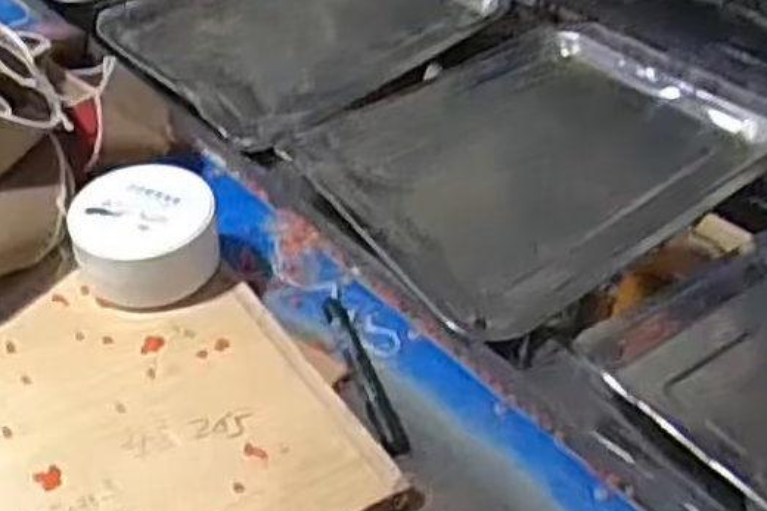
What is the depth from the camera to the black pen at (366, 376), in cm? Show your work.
Edge pixels: (326, 298), (401, 456)
True span across the line of sight ≈ 11.9 cm
Span in the image = √((401 - 326)² + (456 - 298)²) = 175 px
Focal length ≈ 1000 px
Distance from the camera = focal length · true span / span in the image = 1000 · 11.9 / 175 = 68.0 cm
